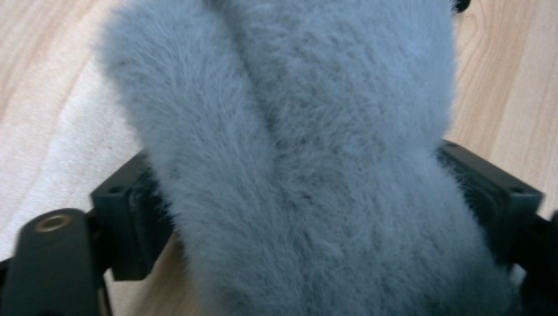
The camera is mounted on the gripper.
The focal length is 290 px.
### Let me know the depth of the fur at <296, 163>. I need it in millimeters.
64

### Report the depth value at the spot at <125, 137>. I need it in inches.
4

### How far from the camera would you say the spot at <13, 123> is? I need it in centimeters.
9

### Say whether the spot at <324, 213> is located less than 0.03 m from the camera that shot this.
No.

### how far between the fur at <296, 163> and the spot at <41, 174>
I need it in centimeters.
9

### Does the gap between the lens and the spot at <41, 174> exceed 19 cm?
No.

